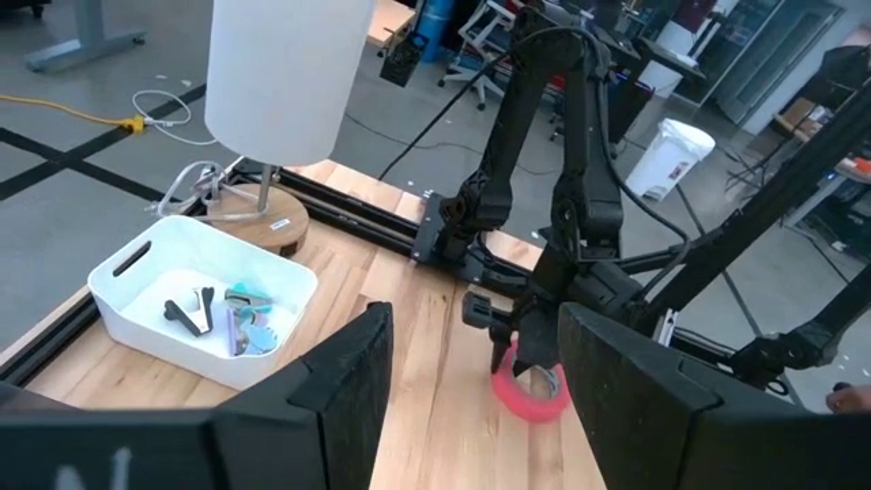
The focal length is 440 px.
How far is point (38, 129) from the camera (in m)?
1.81
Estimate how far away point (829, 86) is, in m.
4.39
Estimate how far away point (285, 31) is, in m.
0.42
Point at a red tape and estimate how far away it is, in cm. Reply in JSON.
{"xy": [534, 409], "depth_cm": 57.9}
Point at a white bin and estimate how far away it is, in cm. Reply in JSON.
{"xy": [183, 257], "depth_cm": 53.6}
